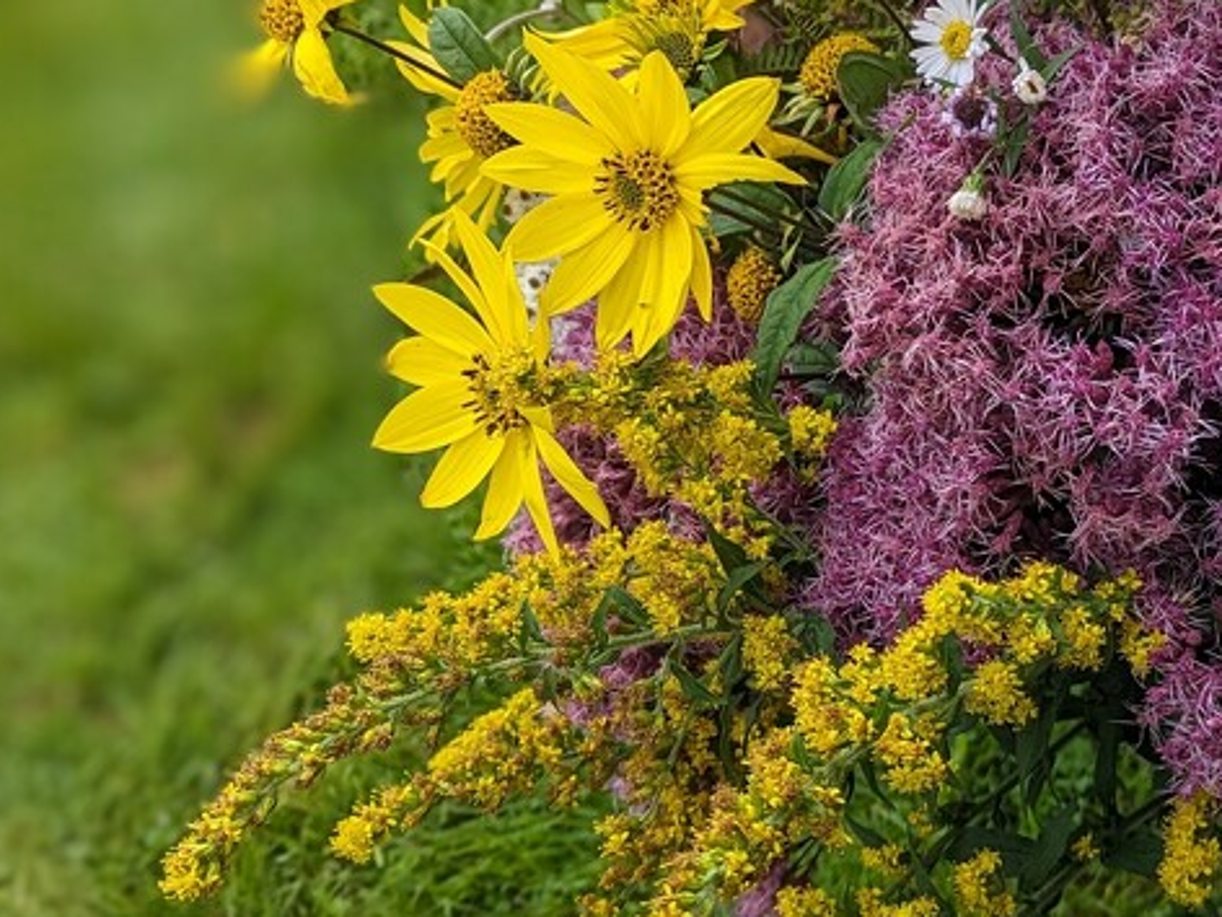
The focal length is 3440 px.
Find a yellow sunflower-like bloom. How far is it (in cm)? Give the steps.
Location: (627, 187)
Edge pixels: (604, 348), (661, 60)
Apparent size = sqrt((661 - 604)^2 + (348 - 60)^2) = 294 px
Physical size: about 7.7 cm
Depth = focal length * physical size / apparent size = 3440 * 7.7 / 294 = 90.1 cm
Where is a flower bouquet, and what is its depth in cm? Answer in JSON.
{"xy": [1093, 130], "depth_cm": 89.2}
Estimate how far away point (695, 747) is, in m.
0.950
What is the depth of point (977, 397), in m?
0.893
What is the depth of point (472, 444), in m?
0.927
